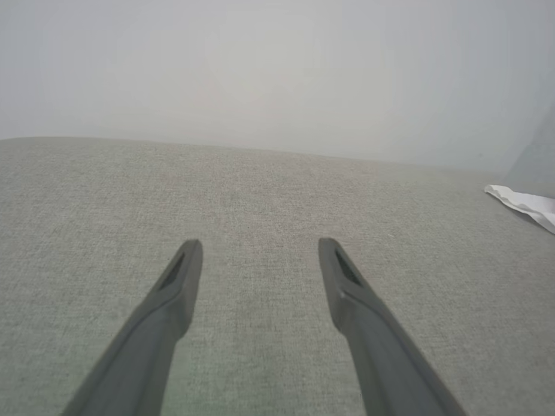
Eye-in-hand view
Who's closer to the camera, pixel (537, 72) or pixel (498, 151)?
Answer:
Pixel (537, 72).
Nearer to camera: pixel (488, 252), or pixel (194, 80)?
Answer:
Pixel (488, 252).
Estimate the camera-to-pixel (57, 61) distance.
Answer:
Approx. 16.1 inches.
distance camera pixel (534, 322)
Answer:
Approx. 7.7 inches.
